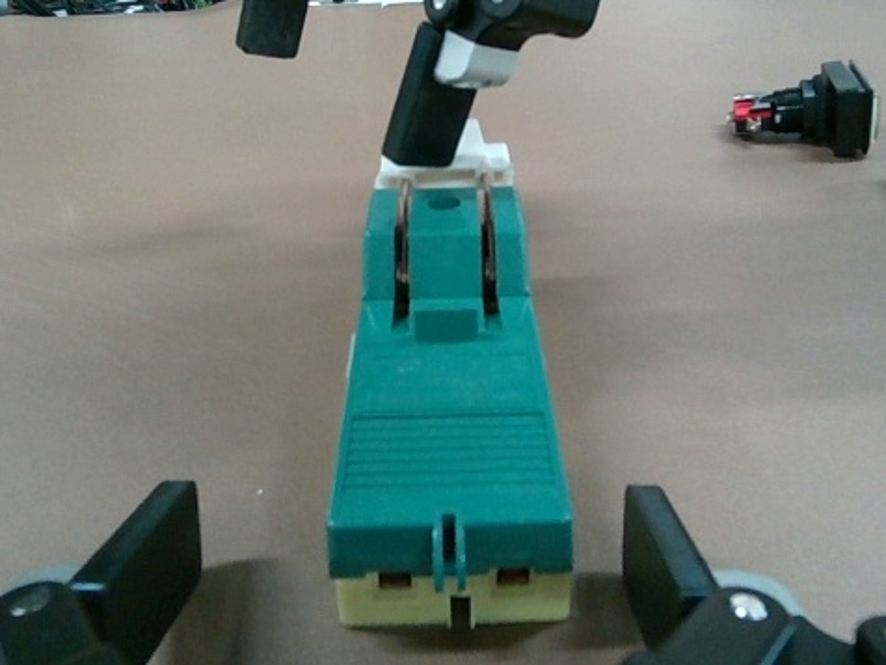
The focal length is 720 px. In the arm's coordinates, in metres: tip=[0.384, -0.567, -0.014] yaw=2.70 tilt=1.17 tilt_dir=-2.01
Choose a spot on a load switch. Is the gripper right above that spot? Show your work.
Load switch: at (447, 431)
Spot straight below the gripper: (411, 525)
Error right in the image ~ 0.009 m
Error up in the image ~ -0.007 m (measured in the arm's xy plane; from this camera angle, the point appears above the landing spot)
Image right, in the arm's axes = (cos(yaw), sin(yaw)) = (cos(2.70), sin(2.70)) = (-0.904, 0.427)
Image up, in the arm's axes = (-sin(yaw), cos(yaw)) = (-0.427, -0.904)
Move = error right * image right + error up * image up = 0.009 * (-0.904, 0.427) + (-0.007) * (-0.427, -0.904) = (-0.005, 0.010) m
New position = tip + move = (0.384, -0.567) + (-0.005, 0.010) = (0.379, -0.557) m
Distance to move = sqrt((-0.005)**2 + 0.010**2) = 0.011 m
Lined up (within 0.02 m)? 0.011 < 0.02, so yes
